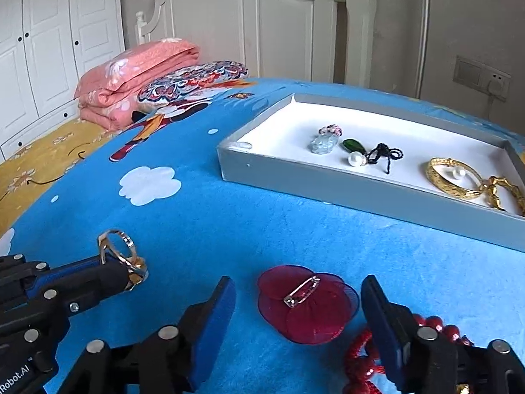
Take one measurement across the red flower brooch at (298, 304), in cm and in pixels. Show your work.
True span ≈ 4.5 cm
Endpoints: (257, 294), (352, 318)
Apparent span = √((352 − 257)² + (318 − 294)²) = 98 px
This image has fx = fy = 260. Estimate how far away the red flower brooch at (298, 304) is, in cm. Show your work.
Distance from the camera = focal length × true span / apparent span = 260 × 4.5 / 98 = 11.9 cm
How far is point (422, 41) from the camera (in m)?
0.529
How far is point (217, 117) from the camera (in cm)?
34.7
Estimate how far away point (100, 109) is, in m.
0.827
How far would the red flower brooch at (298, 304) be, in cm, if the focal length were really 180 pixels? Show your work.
Distance from the camera = focal length × true span / apparent span = 180 × 4.5 / 98 = 8.3 cm
